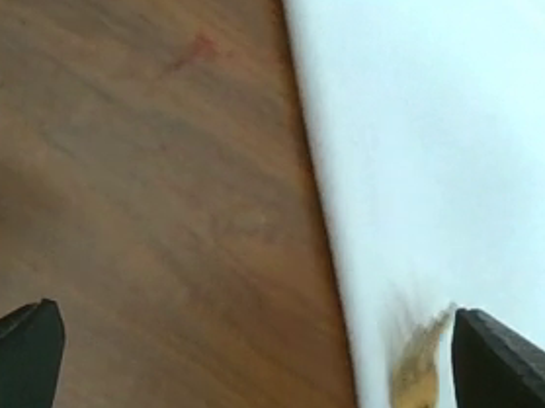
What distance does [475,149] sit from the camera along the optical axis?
0.320 metres

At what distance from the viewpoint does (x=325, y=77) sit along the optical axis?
27.2cm

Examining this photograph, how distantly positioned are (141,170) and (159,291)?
40mm

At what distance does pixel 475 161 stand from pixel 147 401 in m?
0.167

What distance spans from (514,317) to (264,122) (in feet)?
0.548

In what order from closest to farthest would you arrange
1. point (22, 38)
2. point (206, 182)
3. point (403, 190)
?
1. point (22, 38)
2. point (206, 182)
3. point (403, 190)

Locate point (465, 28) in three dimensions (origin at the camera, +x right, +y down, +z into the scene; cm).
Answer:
(7.9, -7.2, 30.7)

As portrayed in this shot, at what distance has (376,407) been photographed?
12.23 inches

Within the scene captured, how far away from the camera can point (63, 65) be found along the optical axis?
223 mm

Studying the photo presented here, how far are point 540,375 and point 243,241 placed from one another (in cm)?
16.7

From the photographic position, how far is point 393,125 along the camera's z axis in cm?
29.4

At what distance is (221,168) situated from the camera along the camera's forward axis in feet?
0.841

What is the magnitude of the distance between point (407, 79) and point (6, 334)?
206mm

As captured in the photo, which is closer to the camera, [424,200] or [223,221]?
[223,221]

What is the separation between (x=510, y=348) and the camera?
0.118 meters

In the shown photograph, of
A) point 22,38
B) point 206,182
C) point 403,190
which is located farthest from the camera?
point 403,190

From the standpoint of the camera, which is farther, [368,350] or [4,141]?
[368,350]

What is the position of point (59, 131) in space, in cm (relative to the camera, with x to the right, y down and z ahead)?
(-6.2, -2.1, 22.5)

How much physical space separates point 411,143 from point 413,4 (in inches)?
2.10

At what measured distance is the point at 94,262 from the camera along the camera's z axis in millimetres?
237

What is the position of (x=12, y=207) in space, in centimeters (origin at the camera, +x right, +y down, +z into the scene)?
(-7.5, 0.1, 22.1)

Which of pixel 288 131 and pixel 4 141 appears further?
pixel 288 131

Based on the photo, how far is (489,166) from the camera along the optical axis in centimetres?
32.6
